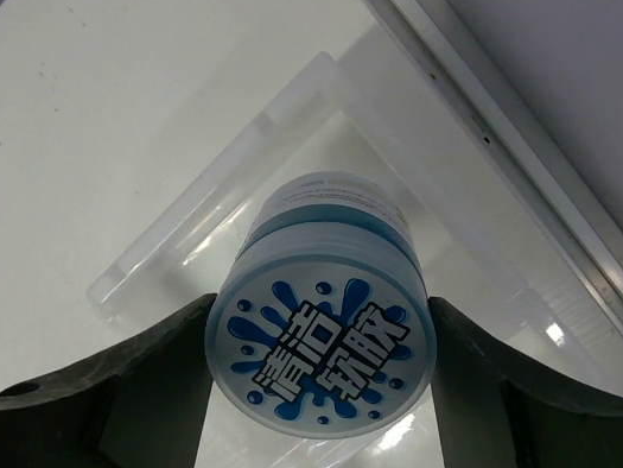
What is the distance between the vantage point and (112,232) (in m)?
0.283

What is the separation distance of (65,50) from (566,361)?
1.092 feet

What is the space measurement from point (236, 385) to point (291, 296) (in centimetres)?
3.2

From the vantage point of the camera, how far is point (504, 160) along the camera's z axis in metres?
0.257

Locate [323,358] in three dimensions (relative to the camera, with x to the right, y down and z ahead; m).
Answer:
(0.003, 0.033, 0.122)

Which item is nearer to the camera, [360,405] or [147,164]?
[360,405]

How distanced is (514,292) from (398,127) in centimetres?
11.3

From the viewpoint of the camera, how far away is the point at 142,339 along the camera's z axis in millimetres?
107

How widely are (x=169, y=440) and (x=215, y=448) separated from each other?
21.8 cm

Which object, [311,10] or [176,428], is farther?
[311,10]

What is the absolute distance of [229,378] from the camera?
0.127 m

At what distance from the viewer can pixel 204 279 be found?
28.0 centimetres

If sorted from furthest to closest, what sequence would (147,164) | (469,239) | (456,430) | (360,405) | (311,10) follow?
(147,164) > (311,10) > (469,239) > (360,405) > (456,430)

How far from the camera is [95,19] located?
0.262 m

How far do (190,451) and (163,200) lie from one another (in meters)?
0.181

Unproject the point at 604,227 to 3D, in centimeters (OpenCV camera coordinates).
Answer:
(16.7, -0.4, 25.4)

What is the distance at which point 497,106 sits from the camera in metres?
0.252

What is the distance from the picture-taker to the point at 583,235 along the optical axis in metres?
0.254

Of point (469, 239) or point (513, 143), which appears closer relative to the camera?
point (469, 239)

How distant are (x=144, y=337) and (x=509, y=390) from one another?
0.079 meters

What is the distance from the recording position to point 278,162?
0.259 meters

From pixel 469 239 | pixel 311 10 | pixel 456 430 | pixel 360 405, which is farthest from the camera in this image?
pixel 311 10

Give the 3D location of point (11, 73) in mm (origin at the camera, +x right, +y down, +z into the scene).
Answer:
(-169, -91, 274)
